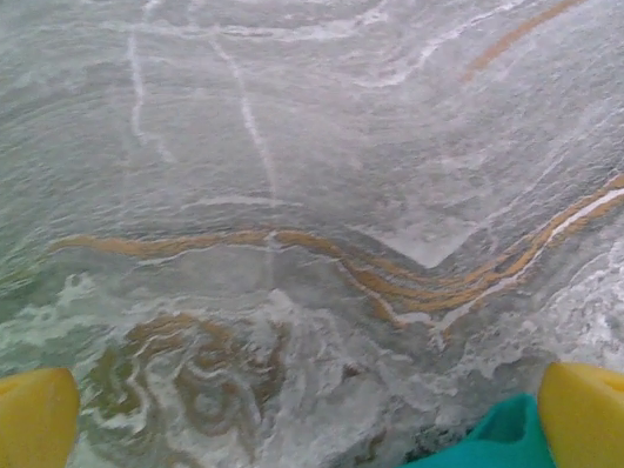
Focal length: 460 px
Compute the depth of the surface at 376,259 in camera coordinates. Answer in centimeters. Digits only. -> 11.1
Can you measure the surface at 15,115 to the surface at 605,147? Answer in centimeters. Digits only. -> 14.8
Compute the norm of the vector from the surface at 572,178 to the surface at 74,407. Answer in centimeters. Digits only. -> 12.1
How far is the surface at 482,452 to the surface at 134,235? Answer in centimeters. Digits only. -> 9.5
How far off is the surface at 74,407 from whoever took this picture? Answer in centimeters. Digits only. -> 9.2
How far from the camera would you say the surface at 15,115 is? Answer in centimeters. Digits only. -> 11.7
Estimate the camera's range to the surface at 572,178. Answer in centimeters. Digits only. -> 10.9
